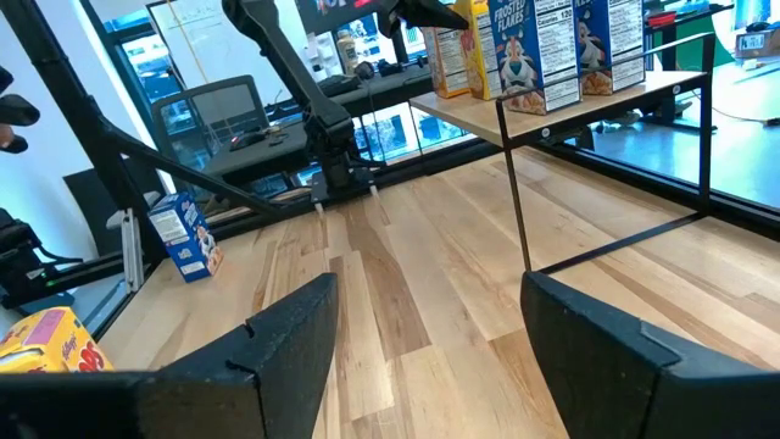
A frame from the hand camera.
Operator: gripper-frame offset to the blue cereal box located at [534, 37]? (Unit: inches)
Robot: It's 4.2 in to the right, 3.3 in up and 11.1 in forward in the gripper's frame.
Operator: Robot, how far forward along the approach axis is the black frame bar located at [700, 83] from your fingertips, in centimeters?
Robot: Looks like 27.9 cm.
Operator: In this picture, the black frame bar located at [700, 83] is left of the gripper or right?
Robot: Hmm, right.
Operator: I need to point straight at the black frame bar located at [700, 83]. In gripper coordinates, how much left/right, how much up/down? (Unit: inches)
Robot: The sideways and vertical offset from the gripper's axis to the black frame bar located at [700, 83] is 10.2 in to the right and 1.8 in up.
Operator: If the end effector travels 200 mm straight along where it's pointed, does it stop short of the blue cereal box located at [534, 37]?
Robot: Yes
